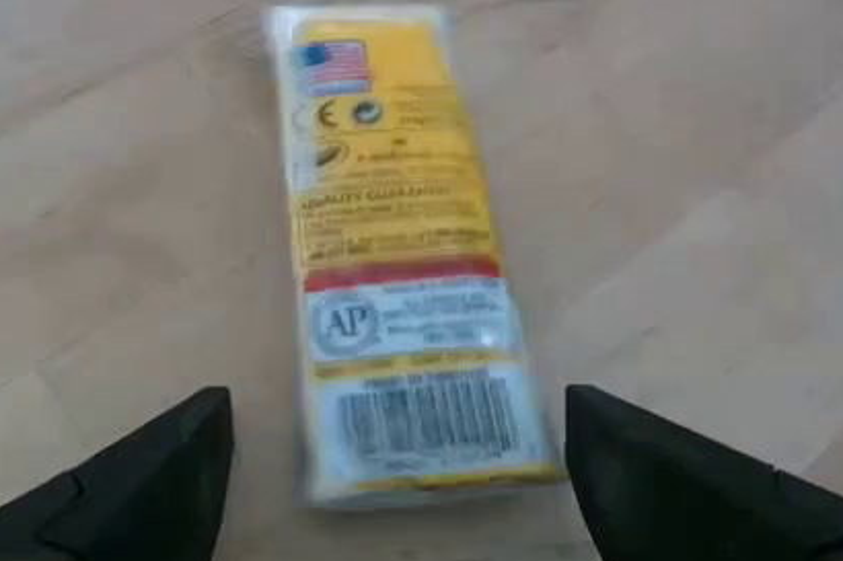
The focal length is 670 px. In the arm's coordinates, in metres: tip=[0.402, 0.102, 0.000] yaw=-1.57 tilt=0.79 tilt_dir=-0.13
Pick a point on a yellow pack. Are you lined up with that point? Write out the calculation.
Yellow pack: pixel (401, 253)
Going straight down, the gripper lands at: (391, 408)
Gap right in the image ≈ -0.002 m
Gap up in the image ≈ 0.019 m
Image right, in the arm's axes = (cos(yaw), sin(yaw)) = (cos(-1.57), sin(-1.57)) = (0.001, -1.000)
Image up, in the arm's axes = (-sin(yaw), cos(yaw)) = (1.000, 0.001)
Move = gap right × image right + gap up × image up = -0.002 × (0.001, -1.000) + 0.019 × (1.000, 0.001) = (0.019, 0.002) m
Target = tip + move = (0.402, 0.102) + (0.019, 0.002) = (0.421, 0.104) m
Length of the move = √(0.019² + 0.002²) = 0.019 m
Lined up (within 0.02 m)? 0.019 < 0.02, so yes
